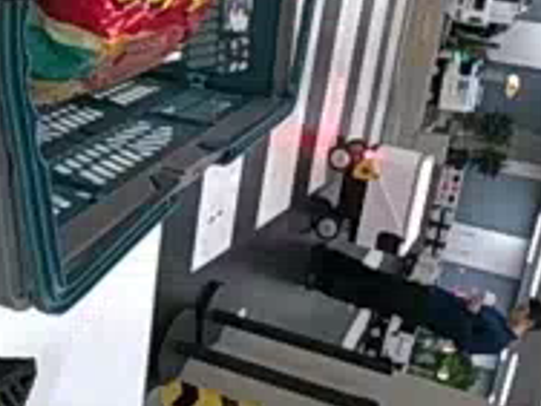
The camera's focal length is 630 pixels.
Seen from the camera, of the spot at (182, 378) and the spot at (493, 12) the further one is the spot at (493, 12).
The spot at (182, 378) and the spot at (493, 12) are 8.12m apart.
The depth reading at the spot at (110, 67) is 0.38m.
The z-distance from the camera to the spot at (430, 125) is 9.47m.
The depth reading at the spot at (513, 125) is 13.80m.
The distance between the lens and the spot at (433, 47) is 7.49m.
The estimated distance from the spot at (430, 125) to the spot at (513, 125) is 5.28m.
